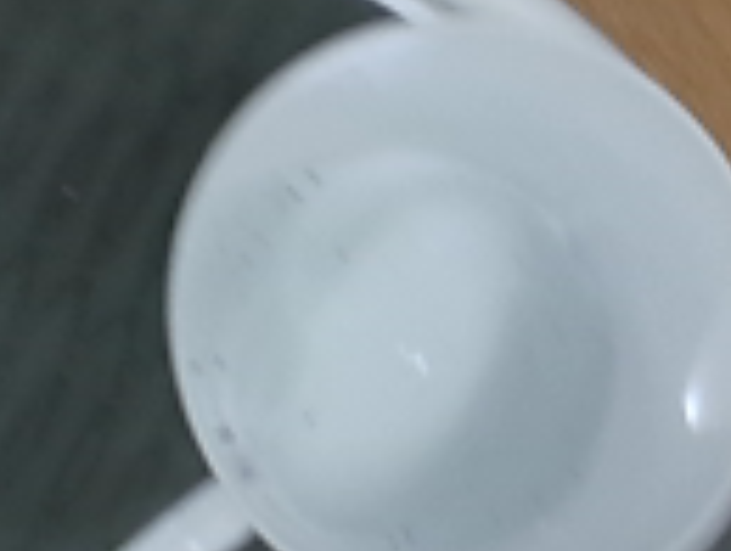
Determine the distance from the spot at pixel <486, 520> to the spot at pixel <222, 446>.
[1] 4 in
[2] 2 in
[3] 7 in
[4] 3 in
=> 4
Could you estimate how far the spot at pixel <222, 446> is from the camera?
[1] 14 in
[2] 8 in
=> 2
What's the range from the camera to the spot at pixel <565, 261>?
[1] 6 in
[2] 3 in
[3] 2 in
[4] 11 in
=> 4
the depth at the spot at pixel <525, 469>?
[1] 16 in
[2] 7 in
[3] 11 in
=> 3
